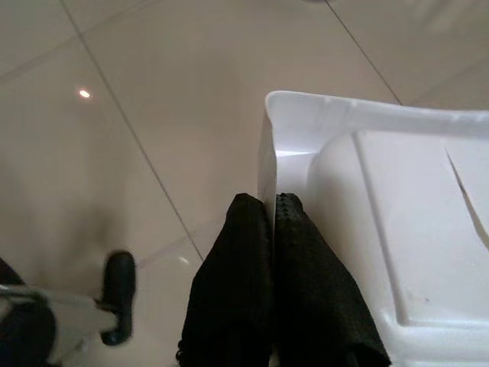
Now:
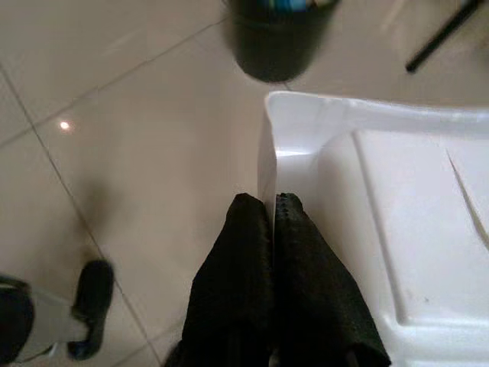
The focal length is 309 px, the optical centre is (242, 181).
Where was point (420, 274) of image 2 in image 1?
moved
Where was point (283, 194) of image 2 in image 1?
on the gripper
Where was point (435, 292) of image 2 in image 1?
moved
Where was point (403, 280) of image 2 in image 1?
moved
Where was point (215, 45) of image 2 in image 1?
out of view
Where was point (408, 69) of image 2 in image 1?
out of view
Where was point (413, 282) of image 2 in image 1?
moved
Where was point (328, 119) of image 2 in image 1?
moved
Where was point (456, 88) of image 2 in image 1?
out of view
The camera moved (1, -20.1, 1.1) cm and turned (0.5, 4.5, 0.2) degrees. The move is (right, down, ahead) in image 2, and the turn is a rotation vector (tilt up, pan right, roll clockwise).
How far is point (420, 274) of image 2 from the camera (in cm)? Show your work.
Same point in image 1: it moved, so can't triangulate
Depth: about 8.7 cm
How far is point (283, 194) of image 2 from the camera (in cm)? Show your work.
Same point in image 1: it moves with the camera, so can't triangulate
Depth: about 8.8 cm
